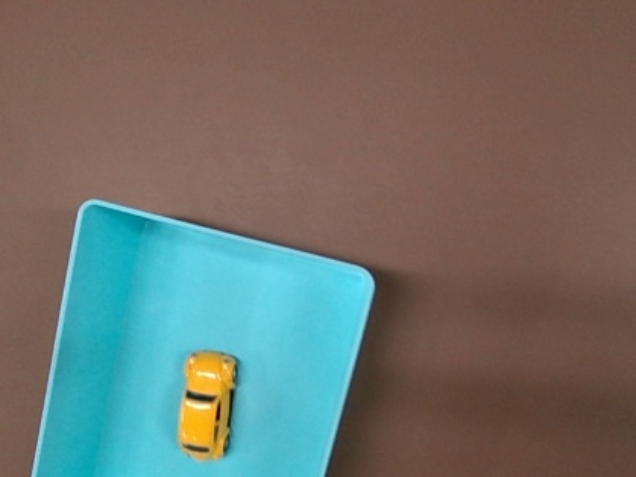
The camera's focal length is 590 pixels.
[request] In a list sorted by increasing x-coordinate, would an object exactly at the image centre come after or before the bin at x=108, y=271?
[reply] after
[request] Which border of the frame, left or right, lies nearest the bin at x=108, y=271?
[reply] left
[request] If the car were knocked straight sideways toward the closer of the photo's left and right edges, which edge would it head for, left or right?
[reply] left
